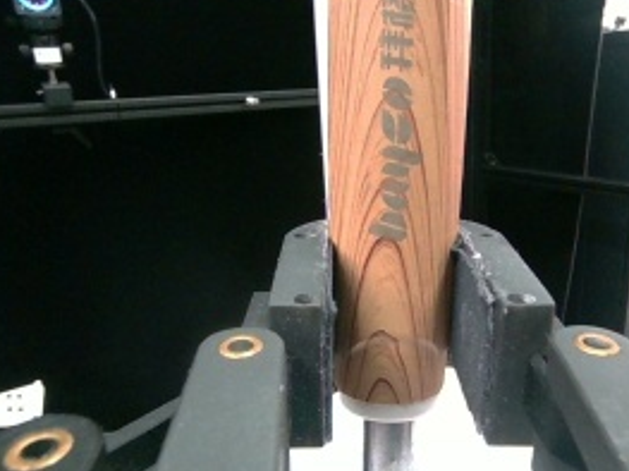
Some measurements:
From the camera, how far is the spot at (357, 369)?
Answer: 0.099 m.
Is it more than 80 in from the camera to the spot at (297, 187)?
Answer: No.
